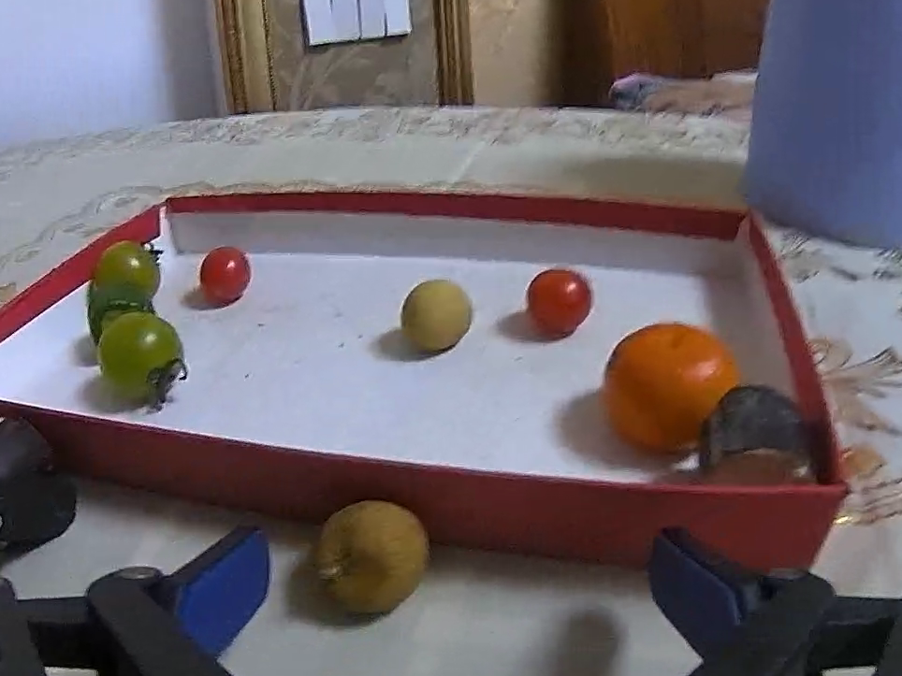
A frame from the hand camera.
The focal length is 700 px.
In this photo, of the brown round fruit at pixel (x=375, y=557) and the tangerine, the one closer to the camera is the brown round fruit.
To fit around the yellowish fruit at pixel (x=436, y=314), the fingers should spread 28 mm.
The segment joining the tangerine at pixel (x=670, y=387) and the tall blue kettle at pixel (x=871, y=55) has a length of 272 mm.
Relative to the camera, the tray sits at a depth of 172 mm.
